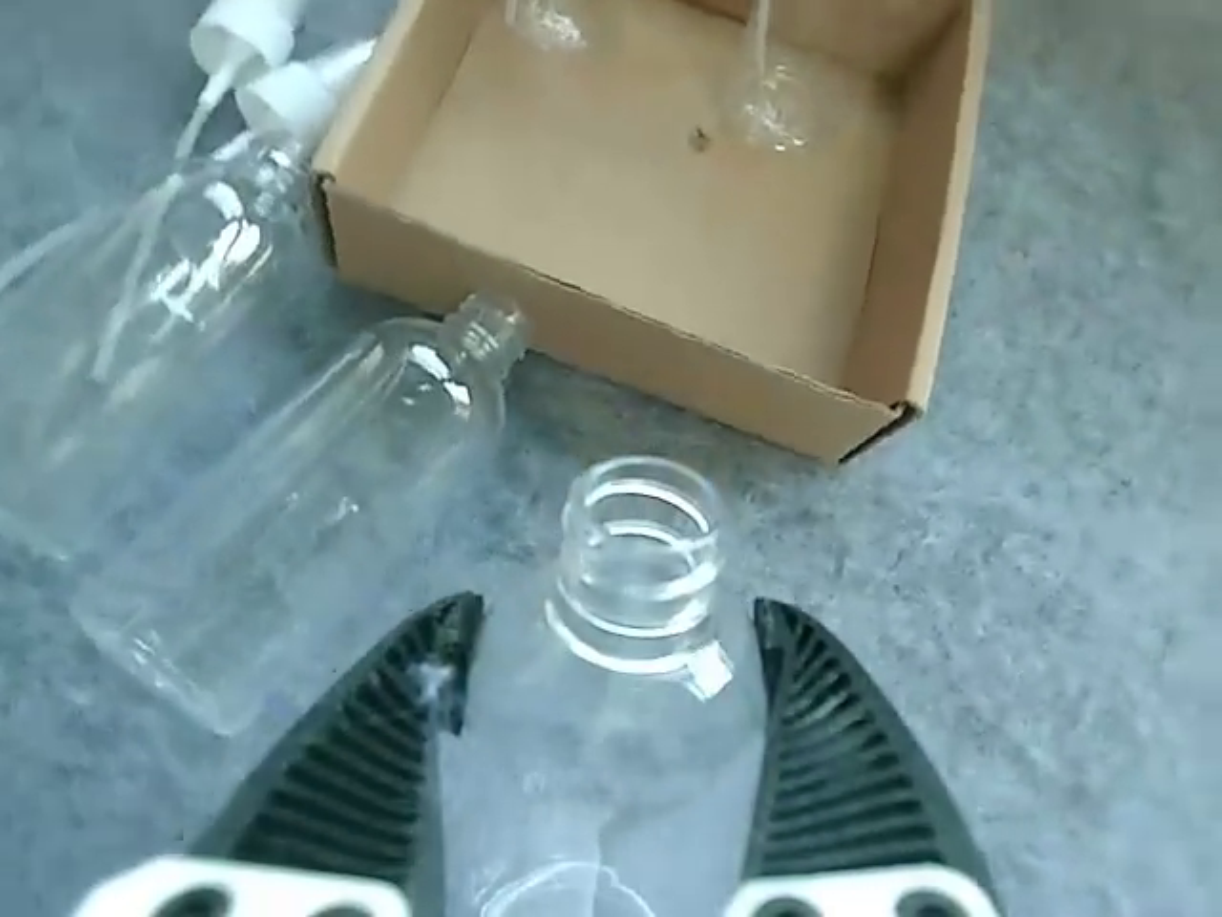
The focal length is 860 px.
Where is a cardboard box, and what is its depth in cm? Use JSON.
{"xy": [757, 287], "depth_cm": 25.8}
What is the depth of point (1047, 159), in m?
0.304
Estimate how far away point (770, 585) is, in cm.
22.7
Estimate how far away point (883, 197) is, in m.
0.279
